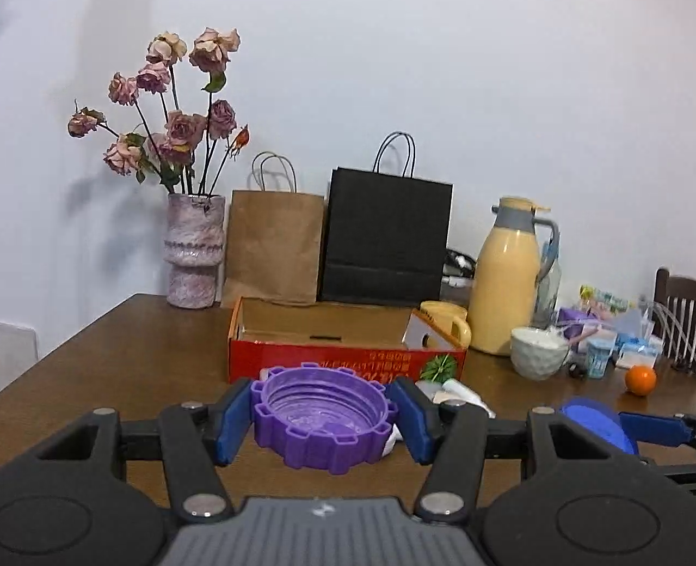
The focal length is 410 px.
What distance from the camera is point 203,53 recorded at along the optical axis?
1.734 ft

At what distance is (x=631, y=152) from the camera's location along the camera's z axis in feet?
3.244

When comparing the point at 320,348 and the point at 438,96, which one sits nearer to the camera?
the point at 320,348

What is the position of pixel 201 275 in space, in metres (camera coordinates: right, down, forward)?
(-0.303, -0.016, 0.808)

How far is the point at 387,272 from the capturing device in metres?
0.844

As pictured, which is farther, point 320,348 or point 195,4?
point 195,4

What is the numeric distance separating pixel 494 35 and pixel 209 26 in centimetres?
72.1

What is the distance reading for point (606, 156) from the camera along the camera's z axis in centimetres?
98.1

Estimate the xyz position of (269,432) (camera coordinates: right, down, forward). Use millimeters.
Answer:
(-25, 48, 122)

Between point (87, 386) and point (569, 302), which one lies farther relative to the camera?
point (569, 302)

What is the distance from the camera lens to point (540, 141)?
0.948 meters

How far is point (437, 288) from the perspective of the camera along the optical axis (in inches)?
33.86

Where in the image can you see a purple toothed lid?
(325, 421)

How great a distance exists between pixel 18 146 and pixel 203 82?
0.550 m

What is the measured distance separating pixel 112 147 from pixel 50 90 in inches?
17.27

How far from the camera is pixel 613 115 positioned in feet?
3.149

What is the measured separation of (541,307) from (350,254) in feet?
1.699

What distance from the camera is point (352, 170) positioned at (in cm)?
80.8
